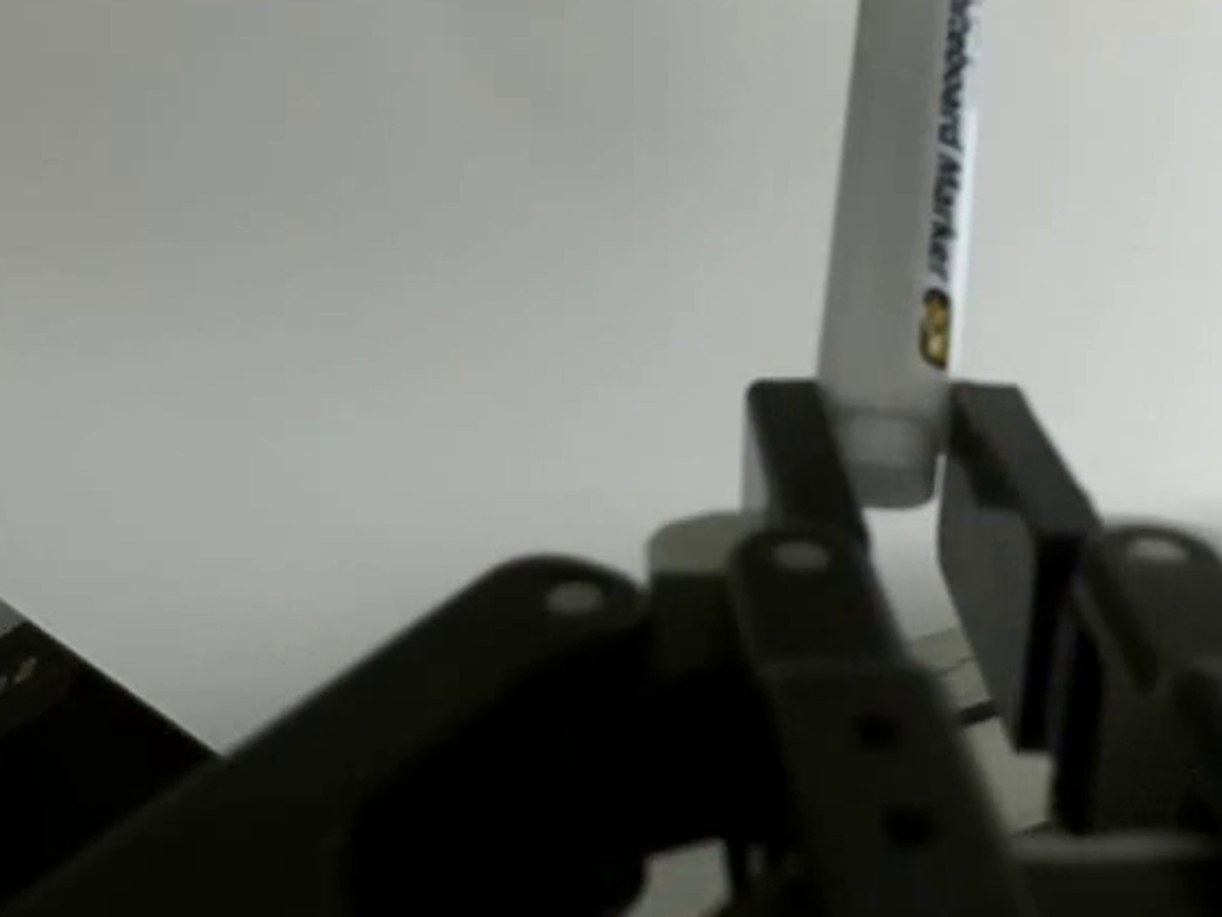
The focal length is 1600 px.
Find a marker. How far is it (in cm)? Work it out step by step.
Position in the image: (915, 83)
Opposite edges: (855, 47), (974, 60)
Size in pixels = sqrt((974 - 855)**2 + (60 - 47)**2) = 120 px
True size ~ 1.3 cm
Distance from the camera = focal length * true size / size in pixels = 1600 * 1.3 / 120 = 17.3 cm
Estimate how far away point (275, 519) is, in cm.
41.4
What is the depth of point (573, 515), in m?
0.42
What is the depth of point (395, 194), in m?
0.37
